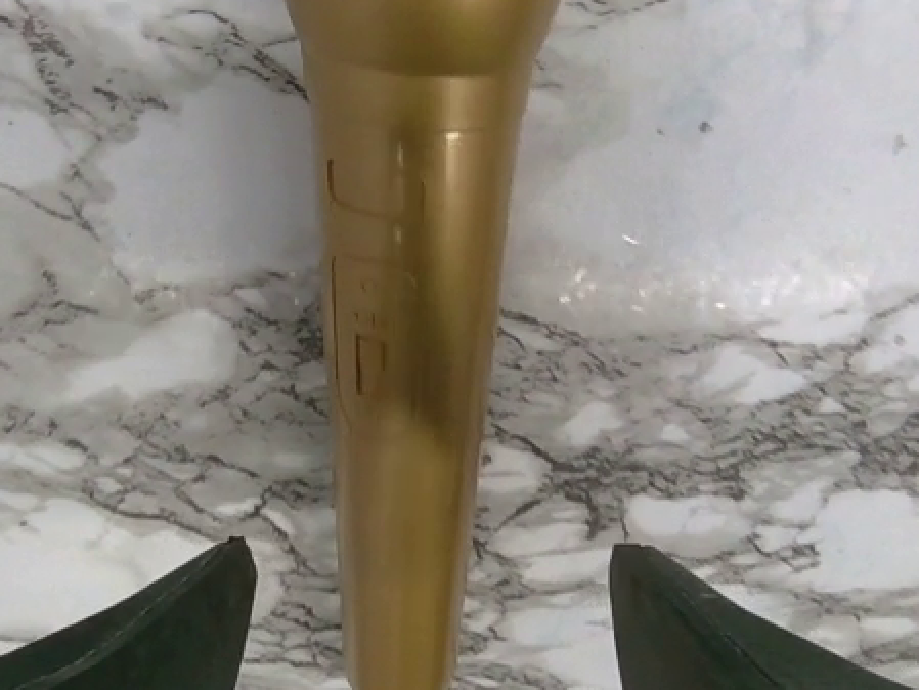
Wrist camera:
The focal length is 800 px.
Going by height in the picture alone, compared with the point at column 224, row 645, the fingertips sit higher.
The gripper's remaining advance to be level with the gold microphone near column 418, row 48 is 3.5 centimeters.
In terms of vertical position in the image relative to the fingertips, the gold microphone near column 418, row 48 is further up.
